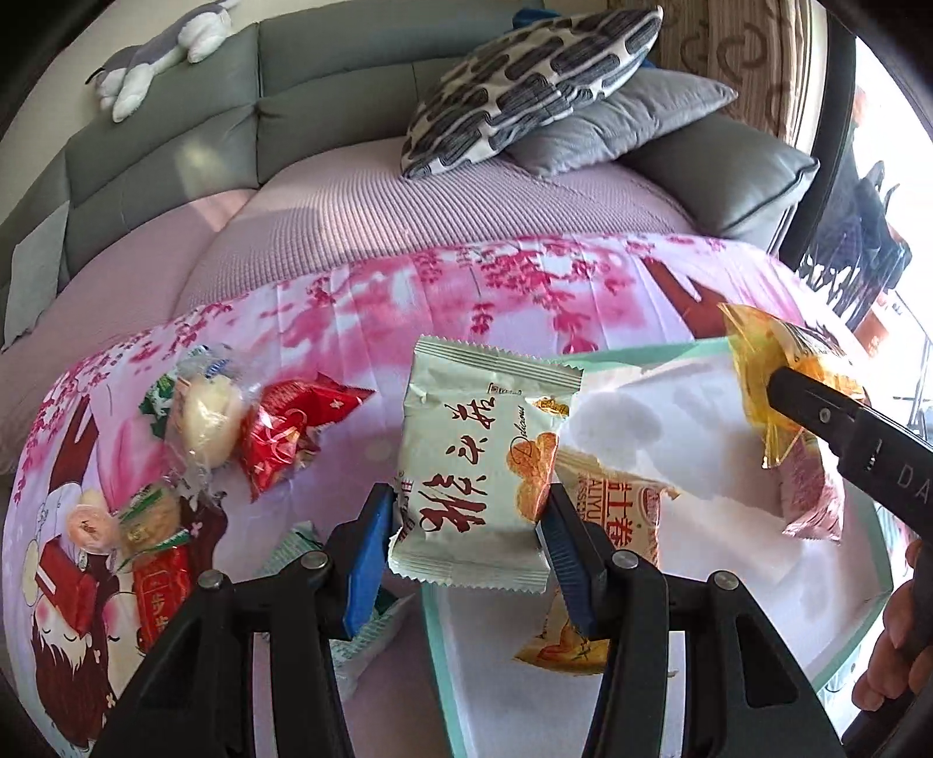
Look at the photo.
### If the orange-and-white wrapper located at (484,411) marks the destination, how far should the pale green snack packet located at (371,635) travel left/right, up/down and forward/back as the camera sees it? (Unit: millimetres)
46 millimetres right; 95 millimetres up; 4 millimetres back.

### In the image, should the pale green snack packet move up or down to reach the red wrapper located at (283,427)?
Up.

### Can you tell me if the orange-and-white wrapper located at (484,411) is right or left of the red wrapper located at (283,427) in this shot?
Right.

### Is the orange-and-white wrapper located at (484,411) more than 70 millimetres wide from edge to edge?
No.

